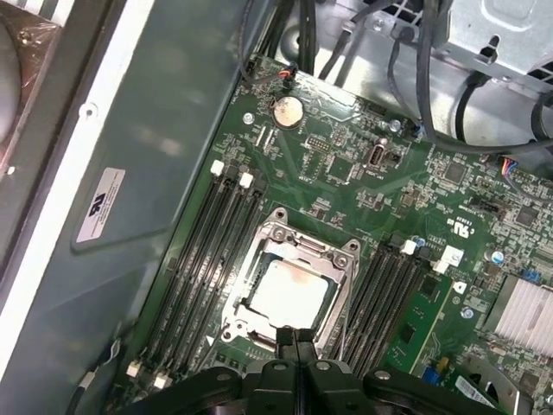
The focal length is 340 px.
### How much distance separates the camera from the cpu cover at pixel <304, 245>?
23.4 centimetres

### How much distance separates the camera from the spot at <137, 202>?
16.4 centimetres

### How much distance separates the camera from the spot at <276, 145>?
23.8 centimetres

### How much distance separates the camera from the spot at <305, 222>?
23.9 centimetres

